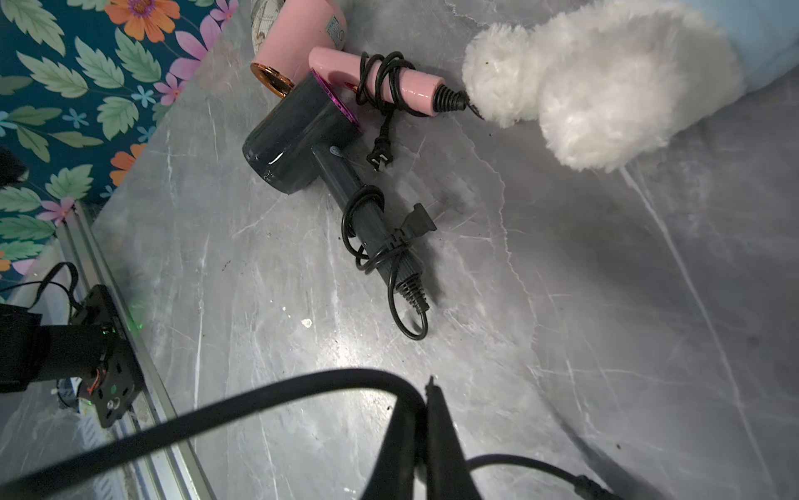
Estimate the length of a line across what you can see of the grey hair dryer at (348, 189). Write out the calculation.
True size: about 21.6 cm
Edge pixels: (273, 108), (421, 269)
Size in pixels = sqrt((421 - 273)^2 + (269 - 108)^2) = 219 px
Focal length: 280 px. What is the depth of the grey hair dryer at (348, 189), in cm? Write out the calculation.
Distance from the camera = focal length * true size / size in pixels = 280 * 21.6 / 219 = 27.6 cm
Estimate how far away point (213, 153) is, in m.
0.430
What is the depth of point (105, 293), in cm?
43.5
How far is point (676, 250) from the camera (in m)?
0.209
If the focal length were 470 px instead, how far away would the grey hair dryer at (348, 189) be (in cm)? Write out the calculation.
Distance from the camera = focal length * true size / size in pixels = 470 * 21.6 / 219 = 46.4 cm
